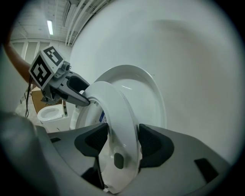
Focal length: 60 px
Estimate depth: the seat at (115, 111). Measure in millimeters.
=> 98 millimeters
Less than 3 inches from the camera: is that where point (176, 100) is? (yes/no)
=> no
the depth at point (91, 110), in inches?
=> 11.8 inches
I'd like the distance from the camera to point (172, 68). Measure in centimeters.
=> 15.2 centimeters
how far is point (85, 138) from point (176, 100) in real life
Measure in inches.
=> 9.3 inches
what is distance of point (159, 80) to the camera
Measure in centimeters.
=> 18.2 centimeters
